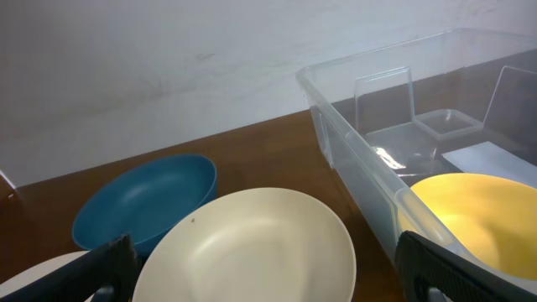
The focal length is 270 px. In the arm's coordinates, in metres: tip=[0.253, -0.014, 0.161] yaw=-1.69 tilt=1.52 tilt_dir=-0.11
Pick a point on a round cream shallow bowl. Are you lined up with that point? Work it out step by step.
Round cream shallow bowl: at (260, 248)
Spot straight below the gripper: below the picture
Offset right in the picture: about -0.048 m
Offset up in the picture: about 0.151 m
Picture right, in the arm's axes = (cos(yaw), sin(yaw)) = (cos(-1.69), sin(-1.69)) = (-0.119, -0.993)
Picture up, in the arm's axes = (-sin(yaw), cos(yaw)) = (0.993, -0.119)
Move = offset right * picture right + offset up * picture up = -0.048 * (-0.119, -0.993) + 0.151 * (0.993, -0.119) = (0.156, 0.030) m
Goal = tip + move = (0.253, -0.014) + (0.156, 0.030) = (0.409, 0.016) m
Distance to move = sqrt(0.156^2 + 0.030^2) = 0.159 m
Lined up (within 0.02 m)? 0.159 >= 0.02, so no
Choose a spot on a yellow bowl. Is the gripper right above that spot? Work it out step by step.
Yellow bowl: at (483, 205)
Spot straight below the gripper: below the picture
Offset right in the picture: about 0.175 m
Offset up in the picture: about 0.129 m
Picture right, in the arm's axes = (cos(yaw), sin(yaw)) = (cos(-1.69), sin(-1.69)) = (-0.119, -0.993)
Picture up, in the arm's axes = (-sin(yaw), cos(yaw)) = (0.993, -0.119)
Move = offset right * picture right + offset up * picture up = 0.175 * (-0.119, -0.993) + 0.129 * (0.993, -0.119) = (0.107, -0.189) m
Goal = tip + move = (0.253, -0.014) + (0.107, -0.189) = (0.360, -0.203) m
Distance to move = sqrt(0.107^2 + (-0.189)^2) = 0.217 m
Lined up (within 0.02 m)? 0.217 >= 0.02, so no
